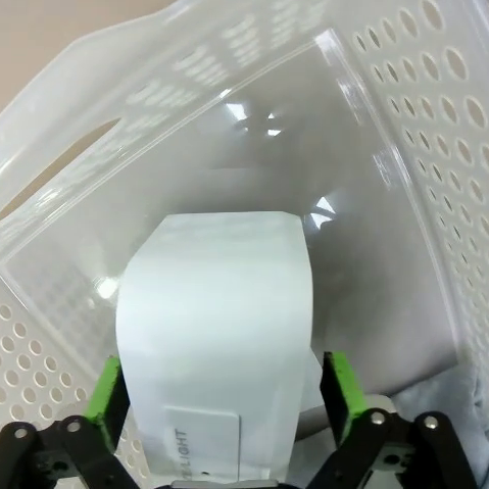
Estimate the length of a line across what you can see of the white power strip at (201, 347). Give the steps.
Physical size ≈ 4.7 cm
Edge pixels: (117, 347), (309, 347)
Apparent size = 309 − 117 = 192 px
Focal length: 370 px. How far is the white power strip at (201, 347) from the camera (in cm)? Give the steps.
Depth = focal length × physical size ÷ apparent size = 370 × 4.7 ÷ 192 = 9.1 cm
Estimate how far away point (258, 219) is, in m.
0.122
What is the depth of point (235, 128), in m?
0.133
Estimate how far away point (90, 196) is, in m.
0.151
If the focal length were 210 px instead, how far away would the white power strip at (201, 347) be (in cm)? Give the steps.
Depth = focal length × physical size ÷ apparent size = 210 × 4.7 ÷ 192 = 5.1 cm
